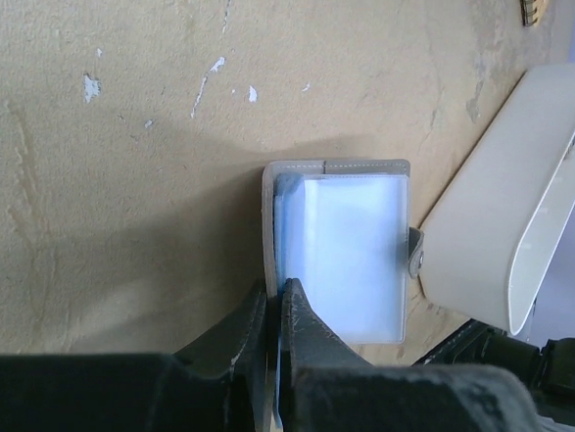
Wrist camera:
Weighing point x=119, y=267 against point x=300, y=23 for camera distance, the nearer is point x=119, y=267.
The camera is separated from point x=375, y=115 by 25 centimetres.
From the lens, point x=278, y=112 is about 19 centimetres away.
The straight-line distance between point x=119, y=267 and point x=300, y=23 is 14 centimetres.
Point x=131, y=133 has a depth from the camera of 14 centimetres.
